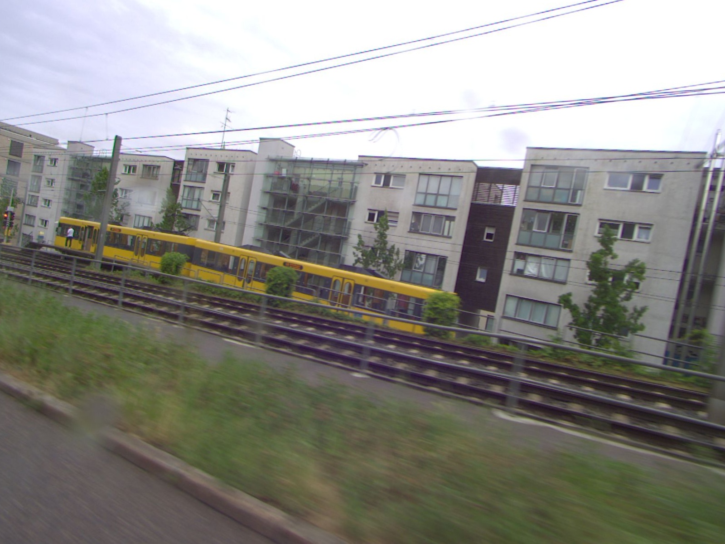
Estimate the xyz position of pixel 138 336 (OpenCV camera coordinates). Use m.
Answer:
(-3.02, 0.84, 5.98)

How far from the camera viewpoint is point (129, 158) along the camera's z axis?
51434 millimetres

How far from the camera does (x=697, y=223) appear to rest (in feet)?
80.5

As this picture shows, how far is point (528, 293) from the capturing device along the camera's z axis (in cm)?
2815

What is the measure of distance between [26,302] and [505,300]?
26.2 metres

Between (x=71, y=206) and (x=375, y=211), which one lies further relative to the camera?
(x=71, y=206)

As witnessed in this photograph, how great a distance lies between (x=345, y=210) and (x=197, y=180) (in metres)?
17.1

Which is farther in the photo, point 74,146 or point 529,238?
point 74,146

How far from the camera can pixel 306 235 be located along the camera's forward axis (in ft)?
134

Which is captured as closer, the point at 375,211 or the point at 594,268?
the point at 594,268

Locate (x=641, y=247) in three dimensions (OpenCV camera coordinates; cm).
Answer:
(1564, -129, 2529)

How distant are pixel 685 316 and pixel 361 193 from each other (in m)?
22.2

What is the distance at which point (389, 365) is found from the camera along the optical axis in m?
9.14

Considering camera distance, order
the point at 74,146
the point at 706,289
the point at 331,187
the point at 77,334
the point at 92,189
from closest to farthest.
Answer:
the point at 77,334, the point at 706,289, the point at 331,187, the point at 92,189, the point at 74,146

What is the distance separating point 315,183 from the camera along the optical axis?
40986 millimetres

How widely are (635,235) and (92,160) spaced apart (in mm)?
60812

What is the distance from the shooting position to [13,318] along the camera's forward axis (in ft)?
18.3

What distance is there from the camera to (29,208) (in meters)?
63.1

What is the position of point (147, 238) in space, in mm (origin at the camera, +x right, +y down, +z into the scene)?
(-16021, -2414, 33238)

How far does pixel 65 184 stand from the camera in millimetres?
57104

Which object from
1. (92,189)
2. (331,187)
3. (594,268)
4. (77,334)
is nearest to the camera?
(77,334)

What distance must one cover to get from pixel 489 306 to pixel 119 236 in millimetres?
31931

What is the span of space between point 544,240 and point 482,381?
22.0 meters
